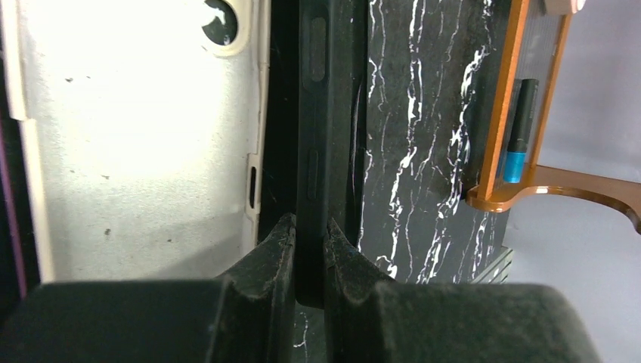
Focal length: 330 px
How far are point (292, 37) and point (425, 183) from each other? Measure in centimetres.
17.9 cm

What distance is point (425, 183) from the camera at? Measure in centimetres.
27.6 cm

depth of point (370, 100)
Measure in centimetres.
19.9 cm

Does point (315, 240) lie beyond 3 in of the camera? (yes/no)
yes

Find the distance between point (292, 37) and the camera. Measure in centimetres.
14.5 cm

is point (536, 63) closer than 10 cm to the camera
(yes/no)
no

